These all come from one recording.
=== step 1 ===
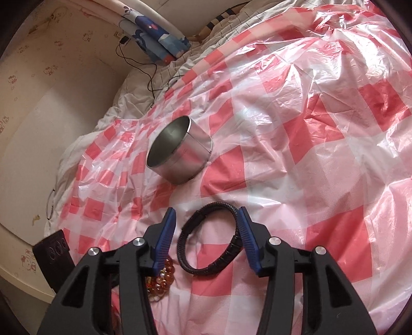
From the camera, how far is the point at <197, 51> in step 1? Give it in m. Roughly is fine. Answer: ~0.63m
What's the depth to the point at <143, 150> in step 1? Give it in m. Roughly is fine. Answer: ~0.36m
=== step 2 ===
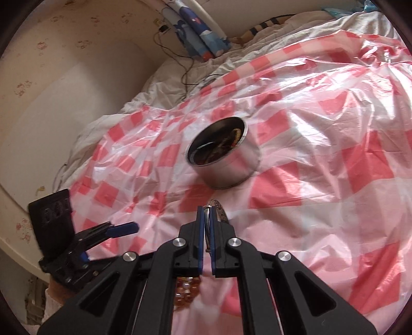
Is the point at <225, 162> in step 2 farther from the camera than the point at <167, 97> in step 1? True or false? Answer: False
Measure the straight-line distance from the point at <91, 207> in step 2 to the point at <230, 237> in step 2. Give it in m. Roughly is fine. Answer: ~0.39m
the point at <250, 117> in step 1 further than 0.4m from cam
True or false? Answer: False
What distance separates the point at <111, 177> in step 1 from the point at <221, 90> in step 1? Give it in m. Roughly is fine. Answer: ~0.40m
